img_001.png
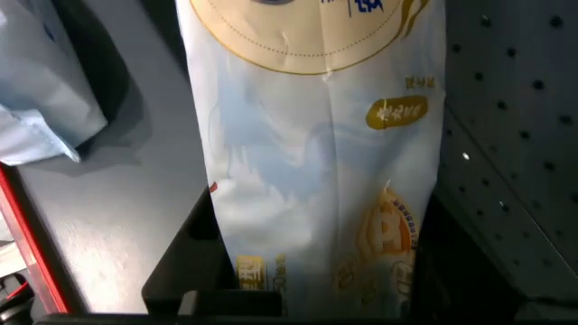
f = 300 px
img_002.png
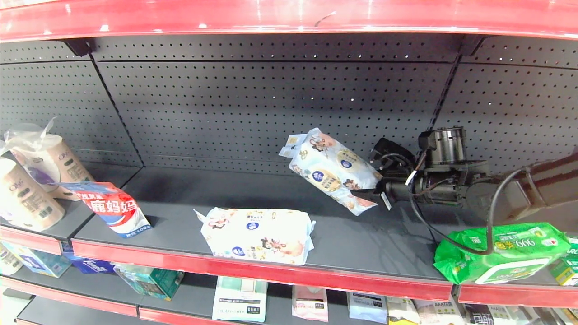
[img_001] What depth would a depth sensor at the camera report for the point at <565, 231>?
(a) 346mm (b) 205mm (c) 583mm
(b) 205mm
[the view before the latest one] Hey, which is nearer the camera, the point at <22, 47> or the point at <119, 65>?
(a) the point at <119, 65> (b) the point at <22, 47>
(b) the point at <22, 47>
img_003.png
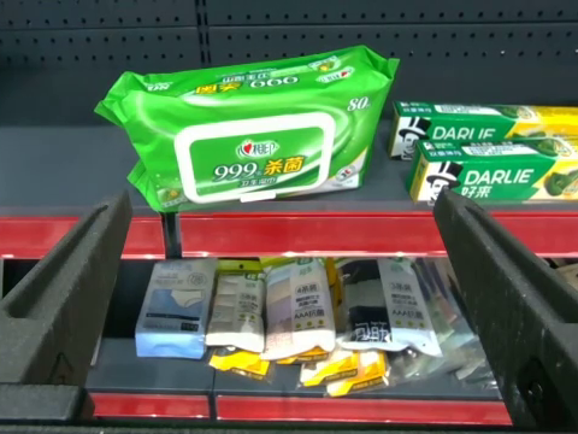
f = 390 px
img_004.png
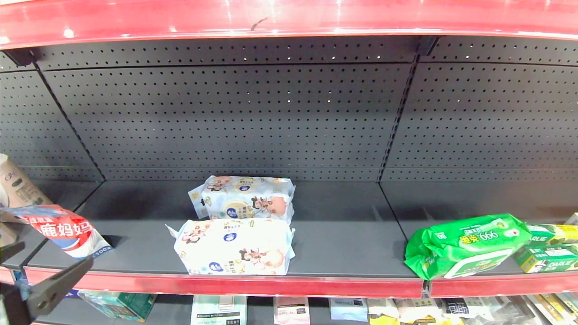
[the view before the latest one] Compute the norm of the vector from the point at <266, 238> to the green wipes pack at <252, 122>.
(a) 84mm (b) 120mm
(b) 120mm
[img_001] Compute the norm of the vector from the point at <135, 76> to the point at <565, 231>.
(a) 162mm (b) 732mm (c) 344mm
(c) 344mm
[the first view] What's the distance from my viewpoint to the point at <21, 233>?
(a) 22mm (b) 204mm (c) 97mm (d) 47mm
(b) 204mm
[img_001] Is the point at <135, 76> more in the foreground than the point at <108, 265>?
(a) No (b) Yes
(a) No
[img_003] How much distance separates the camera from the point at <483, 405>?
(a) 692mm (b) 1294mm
(a) 692mm
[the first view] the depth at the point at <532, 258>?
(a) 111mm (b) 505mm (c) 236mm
(c) 236mm
